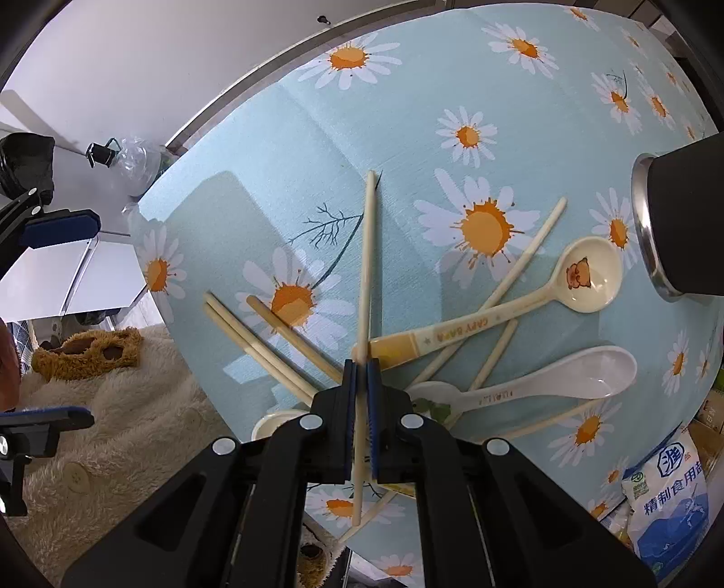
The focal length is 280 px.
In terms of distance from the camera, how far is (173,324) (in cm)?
14.6

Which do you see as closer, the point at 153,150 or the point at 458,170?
the point at 458,170

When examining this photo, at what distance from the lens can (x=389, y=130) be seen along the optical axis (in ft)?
0.41

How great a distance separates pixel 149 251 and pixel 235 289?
78 mm

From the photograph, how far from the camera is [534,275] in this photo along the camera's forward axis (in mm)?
124

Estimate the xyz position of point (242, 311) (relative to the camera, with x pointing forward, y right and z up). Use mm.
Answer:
(140, -62, -6)

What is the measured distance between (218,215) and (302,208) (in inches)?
1.99

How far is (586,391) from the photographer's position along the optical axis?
11.3 cm

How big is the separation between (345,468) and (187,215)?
158mm

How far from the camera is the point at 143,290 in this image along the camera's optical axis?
110.4cm

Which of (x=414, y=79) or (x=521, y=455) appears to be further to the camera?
(x=414, y=79)

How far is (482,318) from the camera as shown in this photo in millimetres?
118

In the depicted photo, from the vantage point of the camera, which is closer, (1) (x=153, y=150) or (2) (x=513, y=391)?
(2) (x=513, y=391)

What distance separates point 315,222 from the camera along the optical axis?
133 millimetres

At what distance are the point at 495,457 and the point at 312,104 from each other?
18.0cm

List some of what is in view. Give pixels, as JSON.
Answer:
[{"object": "milk-powder bag", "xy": [670, 502]}]

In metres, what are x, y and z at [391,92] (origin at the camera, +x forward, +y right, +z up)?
(0.123, 0.018, 0.117)

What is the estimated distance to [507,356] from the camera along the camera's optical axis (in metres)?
0.13
